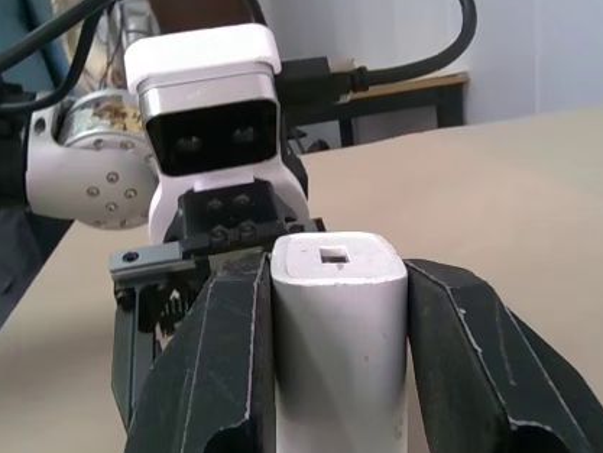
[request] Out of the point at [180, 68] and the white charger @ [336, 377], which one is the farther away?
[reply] The point at [180, 68]
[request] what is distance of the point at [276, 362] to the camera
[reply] About 94 millimetres
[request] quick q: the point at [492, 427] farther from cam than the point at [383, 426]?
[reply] Nope
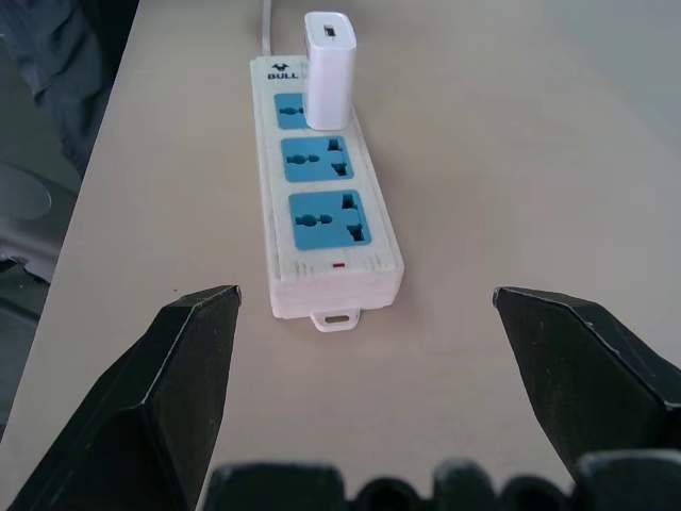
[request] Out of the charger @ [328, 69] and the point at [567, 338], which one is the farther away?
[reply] The charger @ [328, 69]
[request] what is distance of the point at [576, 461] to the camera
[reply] About 74 millimetres
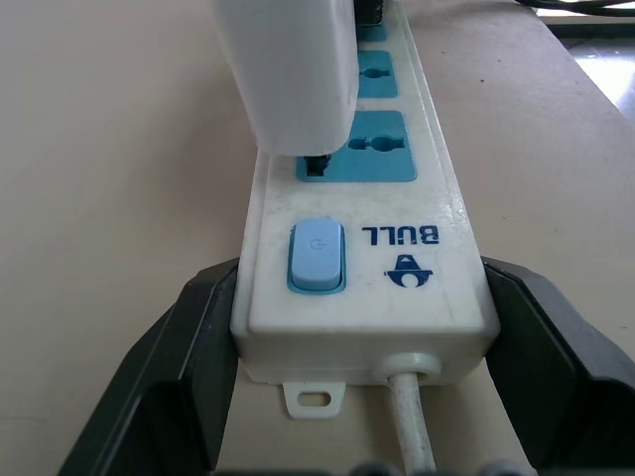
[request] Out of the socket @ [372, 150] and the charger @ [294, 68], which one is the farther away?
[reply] The socket
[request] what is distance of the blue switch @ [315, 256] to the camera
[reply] About 86 millimetres
